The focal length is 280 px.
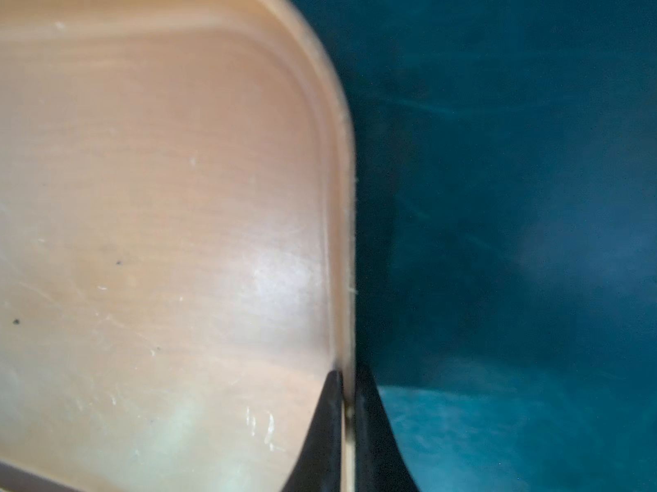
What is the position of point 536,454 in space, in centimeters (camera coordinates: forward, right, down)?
(9.4, 7.0, 6.5)

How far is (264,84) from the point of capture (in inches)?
2.46

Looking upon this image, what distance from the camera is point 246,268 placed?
8.7 centimetres

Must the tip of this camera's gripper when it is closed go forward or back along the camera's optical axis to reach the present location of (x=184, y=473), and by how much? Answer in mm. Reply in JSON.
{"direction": "forward", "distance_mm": 47}

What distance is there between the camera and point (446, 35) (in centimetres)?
5.2

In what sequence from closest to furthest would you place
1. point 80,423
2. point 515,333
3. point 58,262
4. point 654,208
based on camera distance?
point 654,208
point 515,333
point 58,262
point 80,423

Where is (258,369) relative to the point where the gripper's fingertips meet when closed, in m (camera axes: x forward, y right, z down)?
(0.006, -0.028, -0.003)

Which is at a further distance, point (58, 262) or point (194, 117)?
point (58, 262)

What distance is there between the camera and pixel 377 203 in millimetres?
71

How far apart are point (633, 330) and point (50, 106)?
0.166 m

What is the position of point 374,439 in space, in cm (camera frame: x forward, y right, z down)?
(6.7, 1.1, 4.2)

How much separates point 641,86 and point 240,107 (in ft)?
0.274

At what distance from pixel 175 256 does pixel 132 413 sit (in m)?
0.090

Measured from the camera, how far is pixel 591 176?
2.24 inches

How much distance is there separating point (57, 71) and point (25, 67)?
0.011 meters

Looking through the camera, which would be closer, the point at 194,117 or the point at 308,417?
the point at 194,117

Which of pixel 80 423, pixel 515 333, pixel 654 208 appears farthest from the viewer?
pixel 80 423

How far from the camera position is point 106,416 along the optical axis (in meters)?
0.142

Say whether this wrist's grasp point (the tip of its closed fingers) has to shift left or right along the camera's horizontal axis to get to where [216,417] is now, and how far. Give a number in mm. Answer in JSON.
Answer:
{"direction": "left", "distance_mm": 49}

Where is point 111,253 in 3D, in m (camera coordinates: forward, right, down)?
(0.097, -0.073, 0.002)

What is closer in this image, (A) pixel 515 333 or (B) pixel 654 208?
(B) pixel 654 208

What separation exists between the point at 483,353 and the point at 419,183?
53mm

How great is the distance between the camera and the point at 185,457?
5.45 inches

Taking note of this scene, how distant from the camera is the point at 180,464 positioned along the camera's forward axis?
14.2 cm

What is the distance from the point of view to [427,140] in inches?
2.45

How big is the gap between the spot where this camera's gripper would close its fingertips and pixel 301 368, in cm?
1.3

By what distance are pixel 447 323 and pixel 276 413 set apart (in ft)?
0.237
